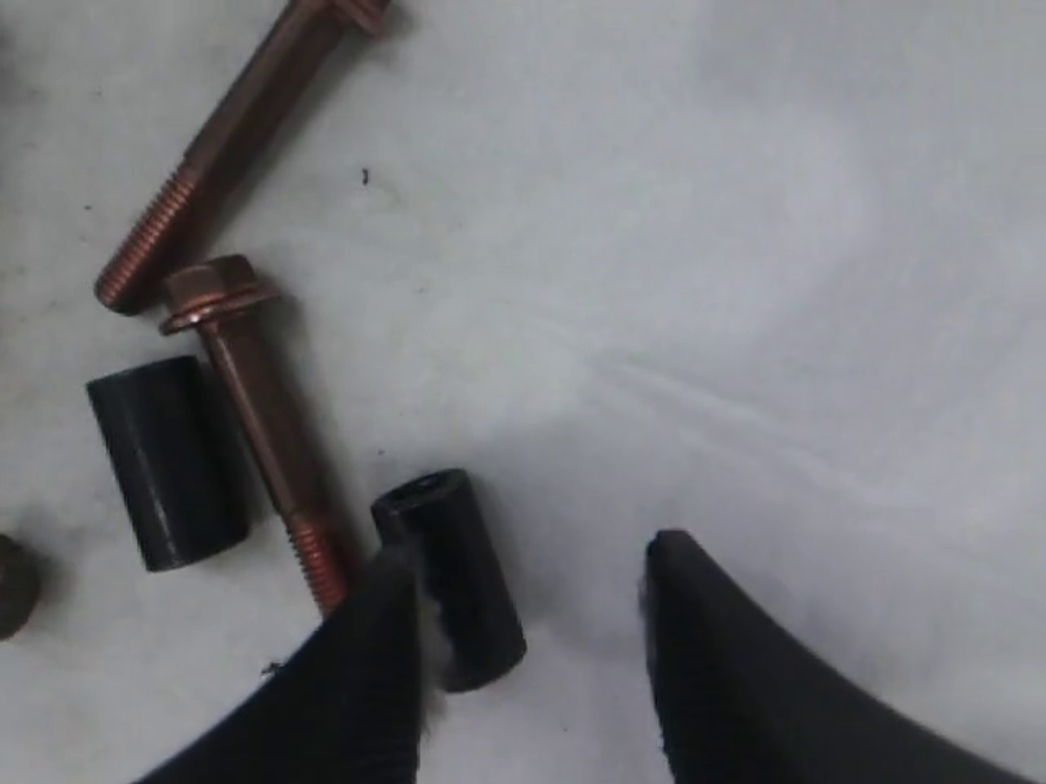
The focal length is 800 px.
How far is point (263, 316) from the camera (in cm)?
13.8
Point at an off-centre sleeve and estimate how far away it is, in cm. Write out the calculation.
Position in the image: (451, 580)
Opposite edges: (414, 478), (490, 684)
Size in pixels = sqrt((490 - 414)^2 + (684 - 478)^2) = 220 px
Physical size ≈ 3.6 cm
Distance = focal length * physical size / size in pixels = 800 * 3.6 / 220 = 13.1 cm
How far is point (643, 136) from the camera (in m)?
0.135
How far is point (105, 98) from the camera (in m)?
0.134
